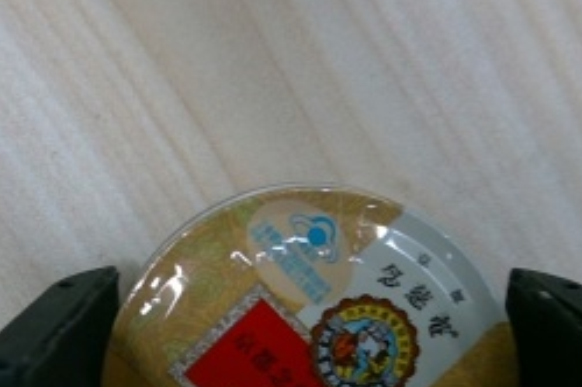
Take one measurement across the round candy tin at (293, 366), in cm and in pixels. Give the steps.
Physical span: about 6.1 cm
Edges: (105, 366), (515, 366)
Span in the image = 515 - 105 = 410 px
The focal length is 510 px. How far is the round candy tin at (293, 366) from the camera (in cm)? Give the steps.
Depth = focal length * physical span / span in the image = 510 * 6.1 / 410 = 7.6 cm
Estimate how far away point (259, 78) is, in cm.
9.9
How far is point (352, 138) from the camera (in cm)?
10.1
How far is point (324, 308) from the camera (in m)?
0.072
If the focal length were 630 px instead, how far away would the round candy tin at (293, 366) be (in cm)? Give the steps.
Depth = focal length * physical span / span in the image = 630 * 6.1 / 410 = 9.4 cm
